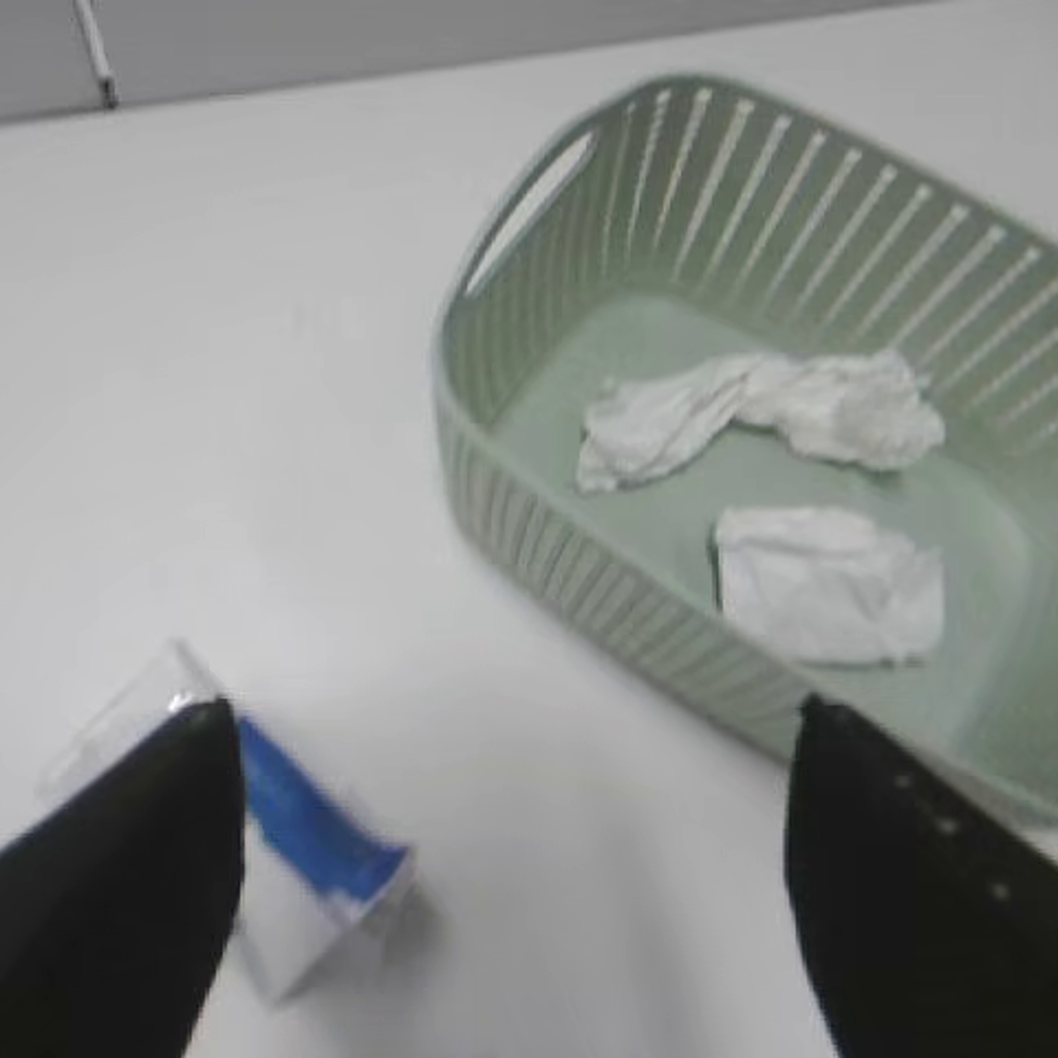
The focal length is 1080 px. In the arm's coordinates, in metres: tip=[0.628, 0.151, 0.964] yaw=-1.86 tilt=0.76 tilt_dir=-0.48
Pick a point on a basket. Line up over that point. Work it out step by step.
Basket: pixel (699, 221)
Going straight down, the gripper lands at: (380, 877)
Error right in the picture ≈ 0.084 m
Error up in the picture ≈ 0.189 m
Picture right, in the arm's axes = (cos(yaw), sin(yaw)) = (cos(-1.86), sin(-1.86)) = (-0.285, -0.958)
Picture up, in the arm's axes = (-sin(yaw), cos(yaw)) = (0.958, -0.285)
Move = error right × picture right + error up × picture up = 0.084 × (-0.285, -0.958) + 0.189 × (0.958, -0.285) = (0.157, -0.134) m
Goal = tip + move = (0.628, 0.151) + (0.157, -0.134) = (0.785, 0.017) m
Length of the move = √(0.157² + (-0.134)²) = 0.206 m
Lined up before the move (within 0.02 m)? 0.206 ≥ 0.02, so no
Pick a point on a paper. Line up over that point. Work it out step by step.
Paper: pixel (823, 585)
Going straight down, the gripper lands at: (380, 877)
Error right in the picture ≈ 0.133 m
Error up in the picture ≈ 0.087 m
Picture right, in the arm's axes = (cos(yaw), sin(yaw)) = (cos(-1.86), sin(-1.86)) = (-0.285, -0.958)
Picture up, in the arm's axes = (-sin(yaw), cos(yaw)) = (0.958, -0.285)
Move = error right × picture right + error up × picture up = 0.133 × (-0.285, -0.958) + 0.087 × (0.958, -0.285) = (0.045, -0.152) m
Goal = tip + move = (0.628, 0.151) + (0.045, -0.152) = (0.673, -0.001) m
Length of the move = √(0.045² + (-0.152)²) = 0.159 m
Lined up before the move (within 0.02 m)? 0.159 ≥ 0.02, so no
